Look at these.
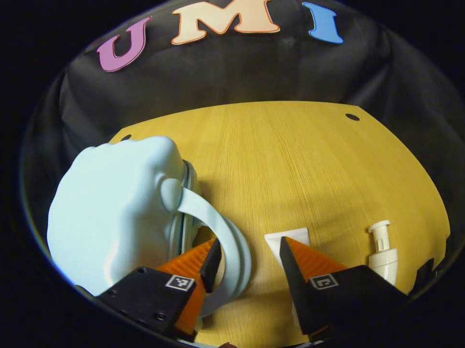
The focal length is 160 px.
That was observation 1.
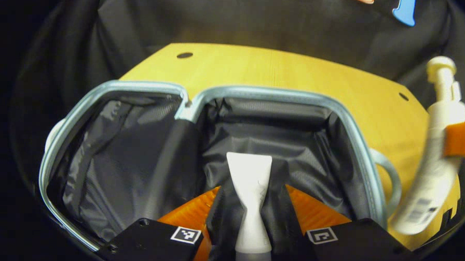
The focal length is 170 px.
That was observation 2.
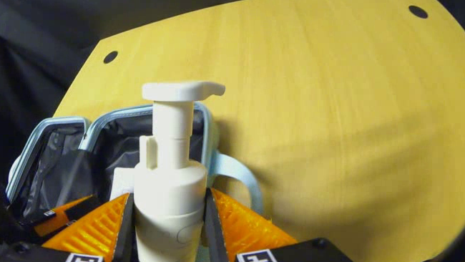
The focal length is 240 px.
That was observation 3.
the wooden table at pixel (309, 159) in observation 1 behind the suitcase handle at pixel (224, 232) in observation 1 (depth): 11.4 centimetres
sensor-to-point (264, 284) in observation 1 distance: 12.4 centimetres
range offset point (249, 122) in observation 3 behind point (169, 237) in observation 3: 23.7 centimetres
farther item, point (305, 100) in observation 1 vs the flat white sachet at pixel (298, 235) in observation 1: Point (305, 100) in observation 1
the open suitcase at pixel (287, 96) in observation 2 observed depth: 22.7 centimetres
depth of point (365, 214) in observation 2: 11.5 centimetres
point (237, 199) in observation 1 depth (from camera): 21.1 centimetres
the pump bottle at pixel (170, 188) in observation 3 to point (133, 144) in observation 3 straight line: 29.6 centimetres
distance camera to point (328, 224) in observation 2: 6.9 centimetres
